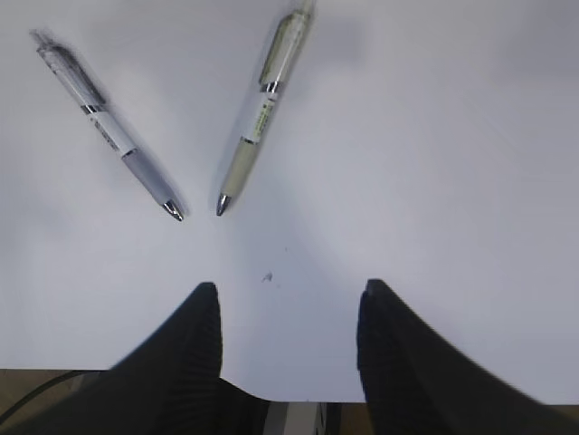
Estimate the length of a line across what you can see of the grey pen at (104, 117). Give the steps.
Physical size ≈ 15.1 cm
Opposite edges: (37, 30), (183, 219)
Apparent size = √((183 - 37)² + (219 - 30)²) = 239 px
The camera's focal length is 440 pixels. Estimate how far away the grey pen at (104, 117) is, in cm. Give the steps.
Depth = focal length × physical size / apparent size = 440 × 15.1 / 239 = 27.8 cm
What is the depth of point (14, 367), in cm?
33.6
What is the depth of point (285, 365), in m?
0.322
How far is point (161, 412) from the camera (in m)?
0.070
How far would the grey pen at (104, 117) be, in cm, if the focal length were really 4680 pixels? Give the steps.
Depth = focal length × physical size / apparent size = 4680 × 15.1 / 239 = 295.7 cm
